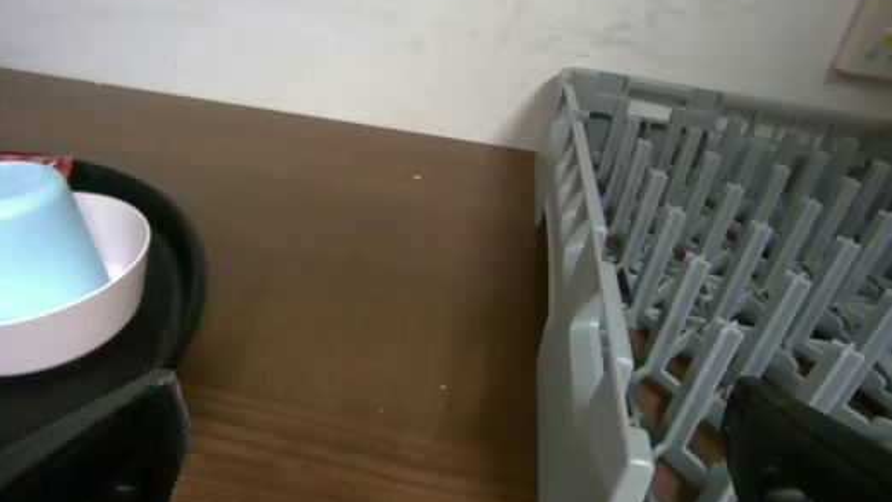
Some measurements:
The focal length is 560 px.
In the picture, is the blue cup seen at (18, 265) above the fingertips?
Yes.
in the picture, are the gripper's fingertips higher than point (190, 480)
Yes.
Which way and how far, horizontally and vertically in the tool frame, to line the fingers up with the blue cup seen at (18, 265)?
0.205 metres left, 0.067 metres down.
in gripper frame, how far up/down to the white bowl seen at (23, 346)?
0.105 metres down.
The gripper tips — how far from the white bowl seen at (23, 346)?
Approximately 0.269 metres.
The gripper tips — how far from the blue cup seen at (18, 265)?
Approximately 0.263 metres.
